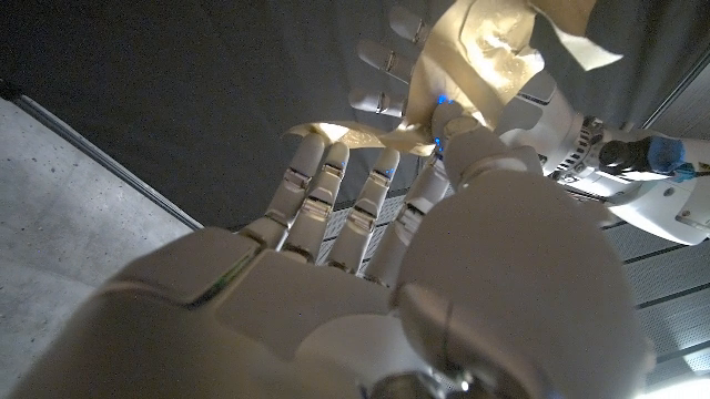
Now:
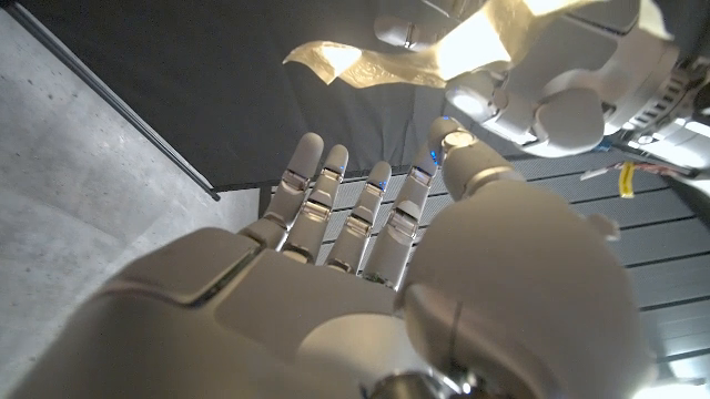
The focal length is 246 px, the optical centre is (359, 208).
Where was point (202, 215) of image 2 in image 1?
hidden
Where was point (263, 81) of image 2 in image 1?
[249, 132]
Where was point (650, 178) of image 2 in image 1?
hidden
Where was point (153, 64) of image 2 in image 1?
[147, 130]
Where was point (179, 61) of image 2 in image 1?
[170, 124]
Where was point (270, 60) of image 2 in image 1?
[254, 114]
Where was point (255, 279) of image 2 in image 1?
on the gripper
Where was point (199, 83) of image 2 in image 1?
[190, 141]
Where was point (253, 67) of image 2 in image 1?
[239, 121]
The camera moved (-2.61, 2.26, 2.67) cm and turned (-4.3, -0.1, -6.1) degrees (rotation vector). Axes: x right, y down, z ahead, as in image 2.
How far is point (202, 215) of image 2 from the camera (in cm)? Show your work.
In image 1: hidden, so can't triangulate
Depth by eye ≈ 99.3 cm
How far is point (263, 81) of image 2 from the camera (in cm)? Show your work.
In image 1: (249, 132)
Lens distortion: small, but non-square pixels can throw off triangulation
Depth by eye ≈ 54.0 cm
